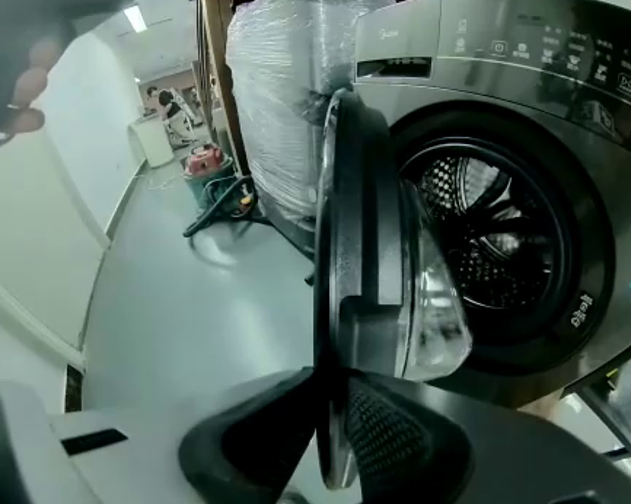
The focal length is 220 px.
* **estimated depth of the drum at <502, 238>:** 59.4 cm
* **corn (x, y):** no corn visible
